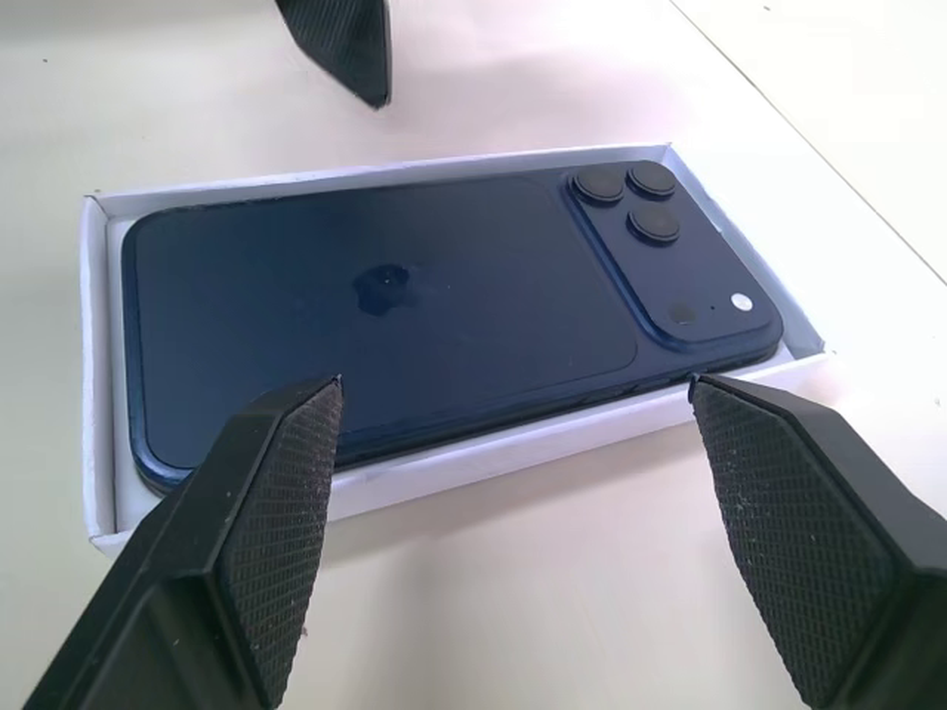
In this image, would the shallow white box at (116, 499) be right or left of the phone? Left
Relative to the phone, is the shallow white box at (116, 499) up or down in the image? Down
